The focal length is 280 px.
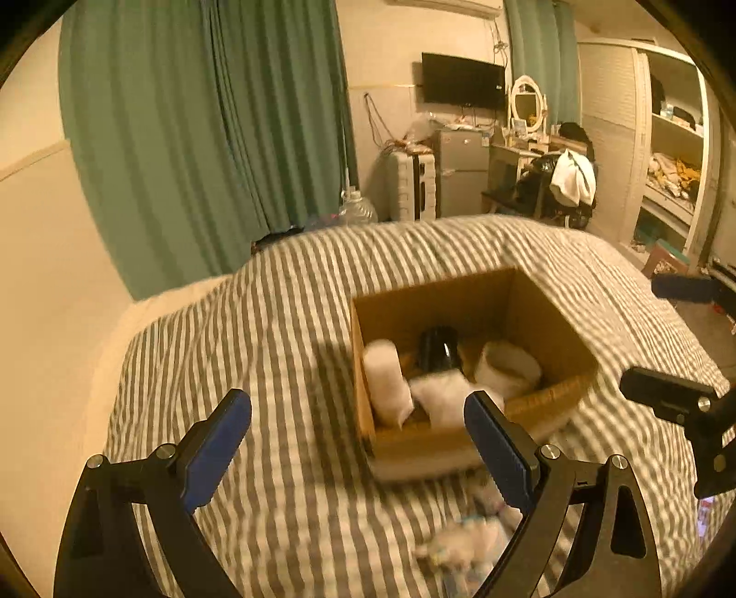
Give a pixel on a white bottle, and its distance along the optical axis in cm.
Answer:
(386, 382), 25.8 cm

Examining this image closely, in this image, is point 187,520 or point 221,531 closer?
point 187,520

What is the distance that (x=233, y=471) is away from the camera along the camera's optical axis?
0.23 m

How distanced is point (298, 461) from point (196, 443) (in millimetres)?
183

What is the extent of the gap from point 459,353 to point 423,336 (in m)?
0.05

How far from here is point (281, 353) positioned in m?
0.34

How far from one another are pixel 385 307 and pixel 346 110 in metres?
2.05

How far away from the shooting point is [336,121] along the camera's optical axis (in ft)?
5.87

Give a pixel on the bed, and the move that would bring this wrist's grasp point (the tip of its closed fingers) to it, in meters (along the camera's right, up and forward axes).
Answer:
[275, 322], offset (-0.113, 0.026, 0.251)

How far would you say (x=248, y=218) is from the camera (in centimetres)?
197.0

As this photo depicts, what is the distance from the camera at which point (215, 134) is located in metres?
1.45

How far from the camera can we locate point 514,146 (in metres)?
1.68

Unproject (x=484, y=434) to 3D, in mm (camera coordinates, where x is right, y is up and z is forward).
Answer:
(45, -42, 87)

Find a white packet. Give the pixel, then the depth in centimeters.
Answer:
(444, 395), 27.0 centimeters

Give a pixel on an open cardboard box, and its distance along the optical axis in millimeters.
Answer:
(547,313), 256 millimeters

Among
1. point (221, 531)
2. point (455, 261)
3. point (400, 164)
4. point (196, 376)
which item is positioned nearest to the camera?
point (221, 531)

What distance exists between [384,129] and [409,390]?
2123 mm

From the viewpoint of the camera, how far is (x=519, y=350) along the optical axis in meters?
0.31

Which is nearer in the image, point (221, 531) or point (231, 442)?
point (231, 442)

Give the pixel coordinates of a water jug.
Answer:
(356,207)

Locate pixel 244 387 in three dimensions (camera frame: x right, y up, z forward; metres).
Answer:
(-0.132, -0.084, 0.306)

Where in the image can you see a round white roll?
(508, 368)

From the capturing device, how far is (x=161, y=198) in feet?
2.94
